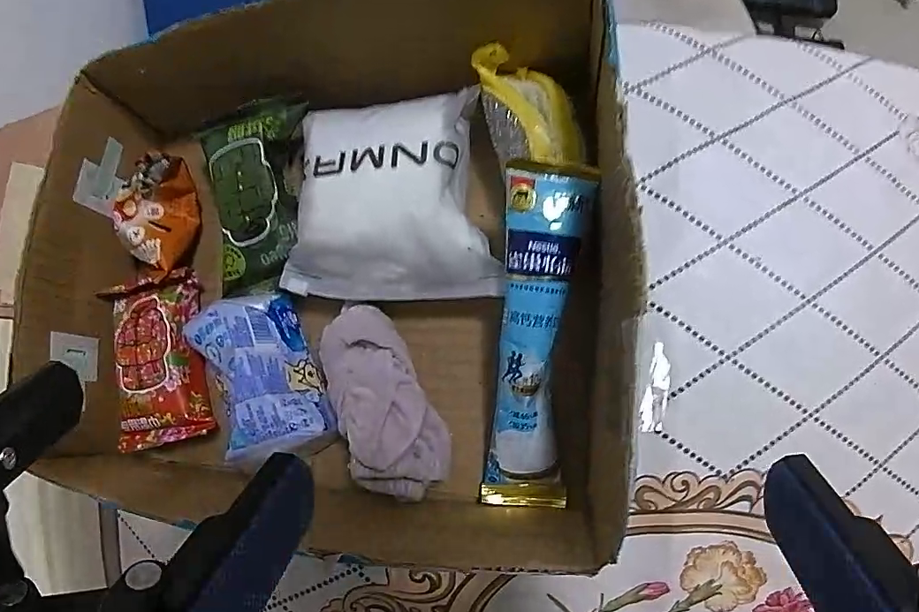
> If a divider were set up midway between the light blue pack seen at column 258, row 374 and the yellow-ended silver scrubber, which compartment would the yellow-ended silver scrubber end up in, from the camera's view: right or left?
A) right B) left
A) right
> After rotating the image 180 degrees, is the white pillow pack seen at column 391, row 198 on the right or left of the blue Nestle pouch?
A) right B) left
A) right
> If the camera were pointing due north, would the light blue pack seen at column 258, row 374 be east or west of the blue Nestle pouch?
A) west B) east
A) west
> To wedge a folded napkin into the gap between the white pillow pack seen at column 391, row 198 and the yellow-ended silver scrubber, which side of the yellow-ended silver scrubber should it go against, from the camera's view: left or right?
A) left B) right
A) left
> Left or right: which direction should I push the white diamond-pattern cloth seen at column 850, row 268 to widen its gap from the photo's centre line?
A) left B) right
B) right
